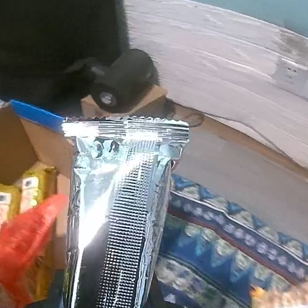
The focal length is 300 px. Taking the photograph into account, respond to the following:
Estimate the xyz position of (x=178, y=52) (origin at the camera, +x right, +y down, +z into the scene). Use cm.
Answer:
(8.3, -31.9, 89.9)

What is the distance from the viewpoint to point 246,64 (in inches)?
30.77

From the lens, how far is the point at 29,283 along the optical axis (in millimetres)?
210

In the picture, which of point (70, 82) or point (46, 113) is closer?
point (46, 113)

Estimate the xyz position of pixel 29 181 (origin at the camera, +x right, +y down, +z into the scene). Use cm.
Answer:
(-15.6, 3.2, 34.8)

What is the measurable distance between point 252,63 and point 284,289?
64.3 cm

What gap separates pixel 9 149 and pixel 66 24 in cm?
52.7

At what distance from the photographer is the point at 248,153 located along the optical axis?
92.4cm

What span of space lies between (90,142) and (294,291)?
9.33 inches

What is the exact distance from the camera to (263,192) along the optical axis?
82.9cm

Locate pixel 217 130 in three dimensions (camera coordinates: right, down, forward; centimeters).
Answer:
(21.4, -8.2, 98.1)

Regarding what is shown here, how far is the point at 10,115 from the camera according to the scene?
348mm

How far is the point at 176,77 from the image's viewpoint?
0.968 meters

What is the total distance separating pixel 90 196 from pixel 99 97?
2.669 ft

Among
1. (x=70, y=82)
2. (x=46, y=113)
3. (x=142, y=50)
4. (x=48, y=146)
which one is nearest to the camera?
(x=46, y=113)

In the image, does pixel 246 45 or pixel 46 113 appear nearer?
pixel 46 113

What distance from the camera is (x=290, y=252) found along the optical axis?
11.55 inches

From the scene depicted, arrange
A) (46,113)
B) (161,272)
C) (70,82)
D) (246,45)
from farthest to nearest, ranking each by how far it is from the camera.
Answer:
(70,82), (246,45), (46,113), (161,272)

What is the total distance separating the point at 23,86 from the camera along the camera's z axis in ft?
2.407

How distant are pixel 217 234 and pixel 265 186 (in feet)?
1.956

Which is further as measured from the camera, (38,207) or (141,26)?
(141,26)

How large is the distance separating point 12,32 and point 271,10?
24.75 inches

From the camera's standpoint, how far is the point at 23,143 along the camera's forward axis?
38.0 centimetres
